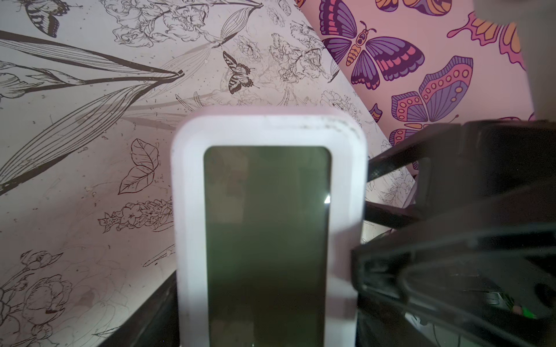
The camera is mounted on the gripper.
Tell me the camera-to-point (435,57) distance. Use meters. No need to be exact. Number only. 0.45
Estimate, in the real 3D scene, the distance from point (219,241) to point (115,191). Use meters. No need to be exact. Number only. 0.20
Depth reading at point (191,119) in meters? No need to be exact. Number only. 0.07
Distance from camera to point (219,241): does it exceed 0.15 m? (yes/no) no
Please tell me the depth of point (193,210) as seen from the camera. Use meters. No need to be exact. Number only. 0.07
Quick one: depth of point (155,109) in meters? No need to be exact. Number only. 0.26
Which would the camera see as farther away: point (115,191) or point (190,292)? point (115,191)
